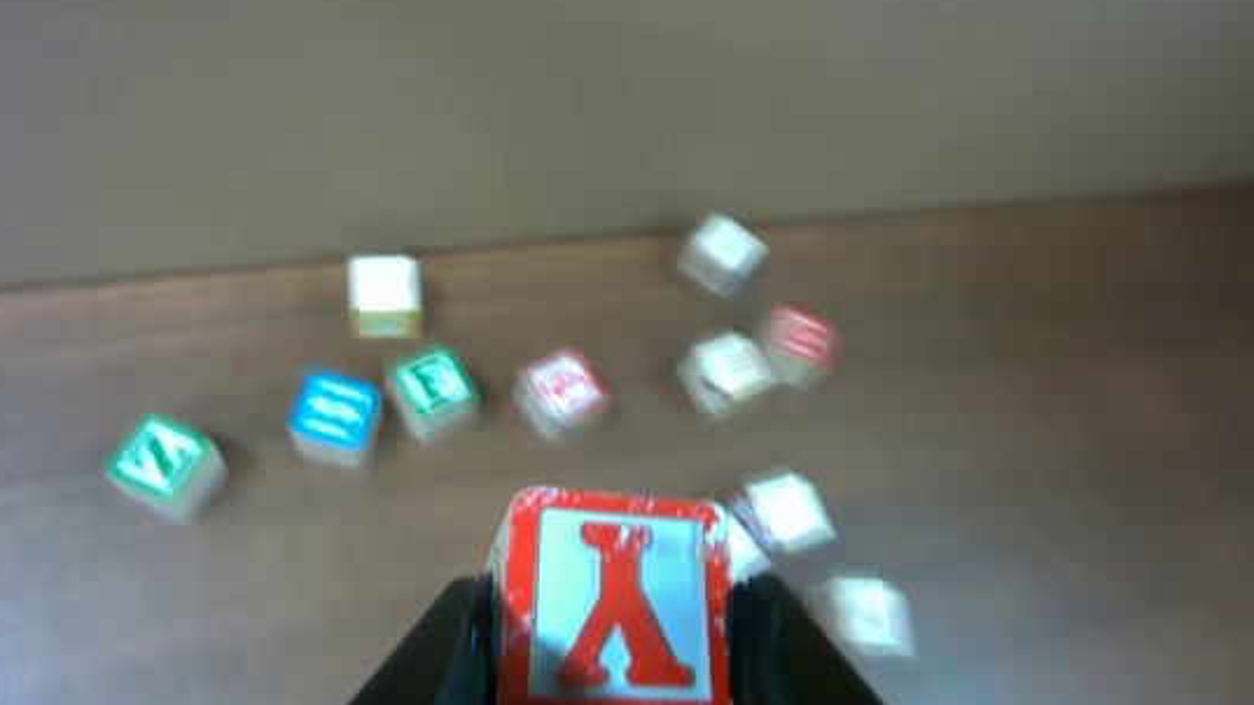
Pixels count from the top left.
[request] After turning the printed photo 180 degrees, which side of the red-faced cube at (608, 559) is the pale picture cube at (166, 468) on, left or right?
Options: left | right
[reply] right
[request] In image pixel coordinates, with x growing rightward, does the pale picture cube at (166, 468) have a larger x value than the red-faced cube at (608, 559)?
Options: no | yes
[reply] no
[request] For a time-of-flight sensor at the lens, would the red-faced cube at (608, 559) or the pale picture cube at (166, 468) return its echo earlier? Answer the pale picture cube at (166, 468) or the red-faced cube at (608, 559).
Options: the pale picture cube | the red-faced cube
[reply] the red-faced cube
